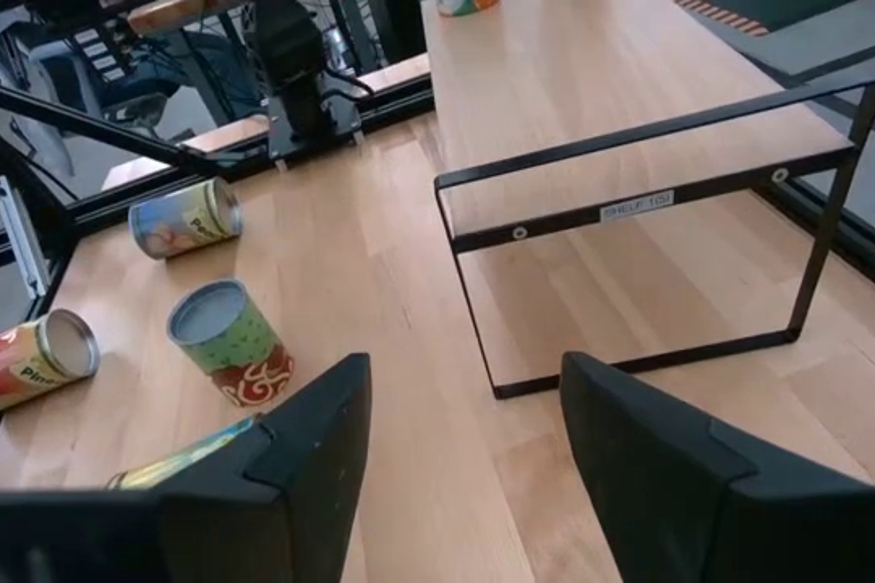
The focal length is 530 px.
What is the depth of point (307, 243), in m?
0.557
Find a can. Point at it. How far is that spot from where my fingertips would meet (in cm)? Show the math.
Where the fingertips would meet: pixel (475, 378), depth ≈ 10.9 cm
Can: pixel (21, 363), depth ≈ 45.5 cm
Forward = object depth - fingertip depth = 45.5 - 10.9 = 34.6 cm
Right of the fingertips ≈ -36.0 cm
Down from the fingertips ≈ 4.7 cm
Straight-line distance = √(forward² + right² + down²) = √(34.6² + (-36.0)² + 4.7²) = 50.2 cm
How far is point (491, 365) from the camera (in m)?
0.393
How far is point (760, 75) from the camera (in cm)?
30.0
